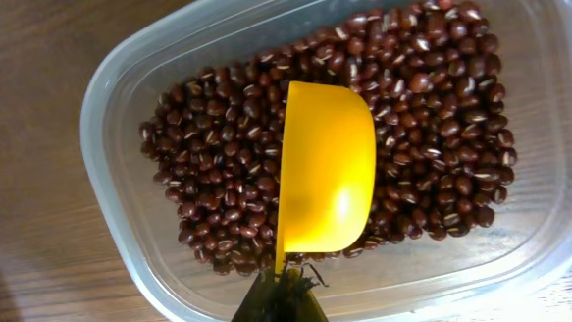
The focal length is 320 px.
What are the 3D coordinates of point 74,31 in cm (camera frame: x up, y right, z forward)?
(7.4, -12.2, 18.2)

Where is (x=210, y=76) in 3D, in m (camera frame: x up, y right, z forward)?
(0.034, -0.031, 0.130)

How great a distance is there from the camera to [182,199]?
138 mm

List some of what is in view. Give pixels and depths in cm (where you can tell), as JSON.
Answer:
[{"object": "clear container", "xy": [120, 98]}, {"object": "yellow scoop", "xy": [327, 167], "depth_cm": 9.4}, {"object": "beans", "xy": [218, 158], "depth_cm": 13.6}]

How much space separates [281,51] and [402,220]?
8.5cm

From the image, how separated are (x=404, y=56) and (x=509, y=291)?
87 mm

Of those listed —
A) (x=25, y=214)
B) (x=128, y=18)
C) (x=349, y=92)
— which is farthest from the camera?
(x=25, y=214)

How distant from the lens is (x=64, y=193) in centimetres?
20.5

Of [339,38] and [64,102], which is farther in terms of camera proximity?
[64,102]

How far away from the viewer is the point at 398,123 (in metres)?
0.127

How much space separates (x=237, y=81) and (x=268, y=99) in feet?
0.047

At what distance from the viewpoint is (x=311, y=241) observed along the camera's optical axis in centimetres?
9.9

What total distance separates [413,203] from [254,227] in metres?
0.068

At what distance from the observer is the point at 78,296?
0.221 meters

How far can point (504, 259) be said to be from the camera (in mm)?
168

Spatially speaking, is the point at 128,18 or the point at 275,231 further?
the point at 128,18

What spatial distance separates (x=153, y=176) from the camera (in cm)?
14.2

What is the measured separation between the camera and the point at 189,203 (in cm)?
13.7
